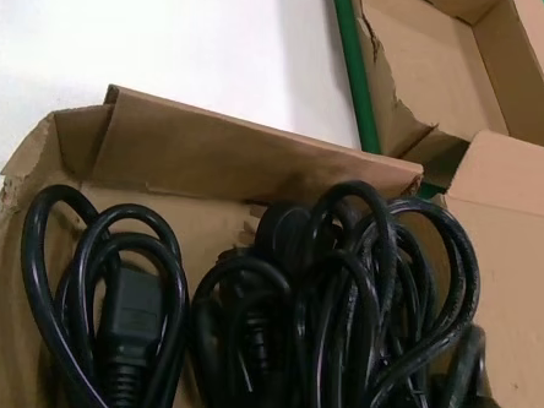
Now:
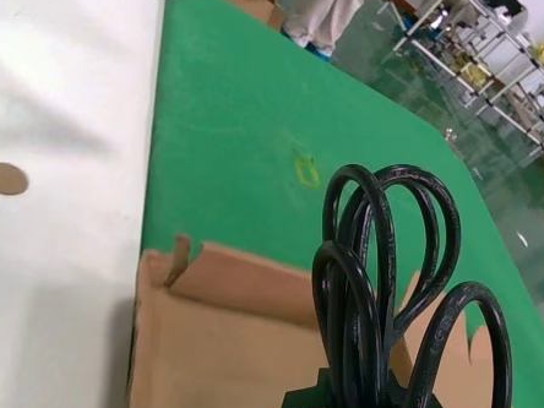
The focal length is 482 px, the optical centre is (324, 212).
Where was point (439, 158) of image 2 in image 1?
out of view
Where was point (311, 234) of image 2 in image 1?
out of view
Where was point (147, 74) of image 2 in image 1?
out of view
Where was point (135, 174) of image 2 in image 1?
out of view
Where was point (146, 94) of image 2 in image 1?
out of view
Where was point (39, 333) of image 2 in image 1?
out of view
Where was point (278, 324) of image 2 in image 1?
[421, 1]
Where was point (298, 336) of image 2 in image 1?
[435, 13]
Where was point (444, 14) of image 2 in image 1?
out of view
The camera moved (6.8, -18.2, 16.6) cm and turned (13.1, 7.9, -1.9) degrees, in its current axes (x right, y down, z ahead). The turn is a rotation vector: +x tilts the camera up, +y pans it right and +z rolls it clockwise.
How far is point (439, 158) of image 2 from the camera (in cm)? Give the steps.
Match in image 1: out of view, so can't triangulate
Depth ≈ 83.8 cm
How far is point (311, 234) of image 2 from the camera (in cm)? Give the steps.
Match in image 1: out of view, so can't triangulate
Depth ≈ 47.5 cm
